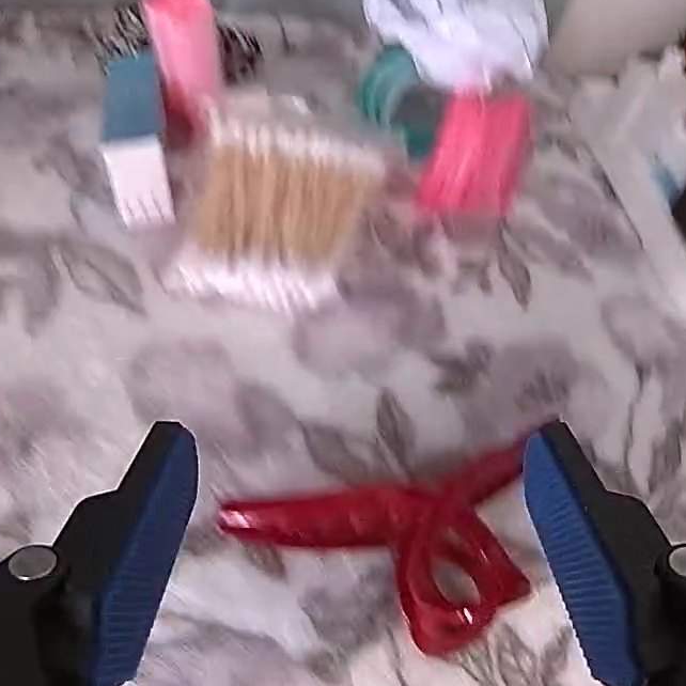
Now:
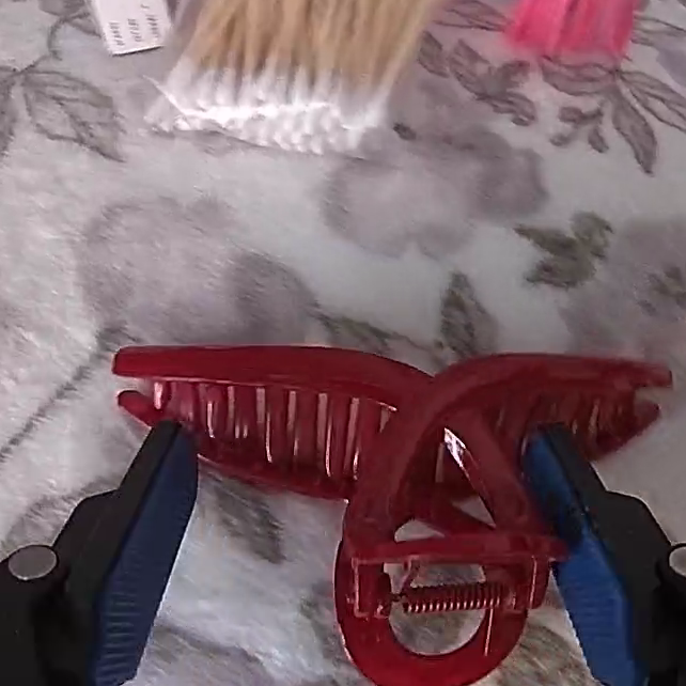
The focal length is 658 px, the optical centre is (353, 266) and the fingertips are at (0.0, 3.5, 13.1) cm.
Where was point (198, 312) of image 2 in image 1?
[216, 422]
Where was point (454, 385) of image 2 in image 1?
[391, 469]
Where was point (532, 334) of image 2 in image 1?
[439, 431]
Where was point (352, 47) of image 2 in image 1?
[308, 233]
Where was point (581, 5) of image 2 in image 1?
[474, 179]
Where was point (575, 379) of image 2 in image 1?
[470, 461]
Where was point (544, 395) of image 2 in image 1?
[451, 473]
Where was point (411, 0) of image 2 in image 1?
[349, 195]
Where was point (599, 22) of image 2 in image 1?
[488, 191]
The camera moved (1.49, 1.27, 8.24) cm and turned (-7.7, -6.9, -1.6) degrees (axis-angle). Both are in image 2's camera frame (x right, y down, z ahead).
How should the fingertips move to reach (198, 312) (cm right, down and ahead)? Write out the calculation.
Match in image 1: (216, 422)
Lens distortion: small
Without the rotation = (216, 422) rotated by (7.7, 6.9, 1.6) degrees = (296, 326)
Parallax in x = 296 - 198 = 98 px
Pixels from centre = 296 - 353 = -57 px
Depth = (focal length * move right - pixels from centre * move ahead) / parallax = (658 * 1.49 - (-57) * 8.24) / 98 = (980.42 - (-469.68)) / 98 = 1450.1 / 98 = 14.8 cm
Right of the camera = (x - centre x) * depth / focal length = (198 - 353) * 14.8 / 658 = -3.5 cm
Down from the camera = (y - centre y) * depth / focal length = (312 - 266) * 14.8 / 658 = 1.0 cm
From the fingertips = (right, down, depth) - fingertips = (-3.5, 1.0, 14.8) - (0.0, 3.5, 13.1) = (-3.5, -2.5, 1.7) cm
Between the fingers? no
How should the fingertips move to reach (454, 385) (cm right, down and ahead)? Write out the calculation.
Match in image 1: (391, 469)
Lens distortion: too large to triangulate
Depth by eye: about 11.5 cm
Right of the camera = (x - centre x) * depth / focal length = (454 - 353) * 11.5 / 658 = 1.8 cm
Down from the camera = (y - centre y) * depth / focal length = (385 - 266) * 11.5 / 658 = 2.1 cm
From the fingertips = (right, down, depth) - fingertips = (1.8, 2.1, 11.5) - (0.0, 3.5, 13.1) = (1.8, -1.4, -1.6) cm
Between the fingers? maybe
